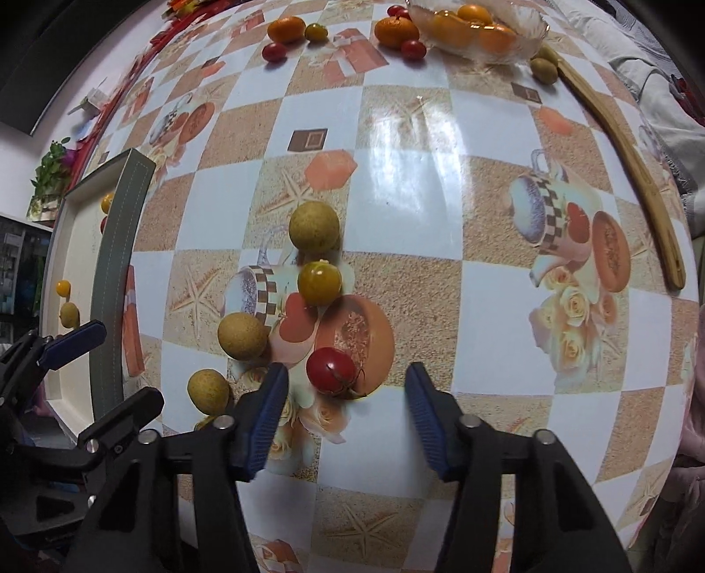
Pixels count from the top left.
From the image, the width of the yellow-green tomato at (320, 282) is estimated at 2.1 centimeters.
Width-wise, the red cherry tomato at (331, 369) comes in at 2.4 centimeters.
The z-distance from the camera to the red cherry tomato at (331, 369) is 11.8 centimeters.
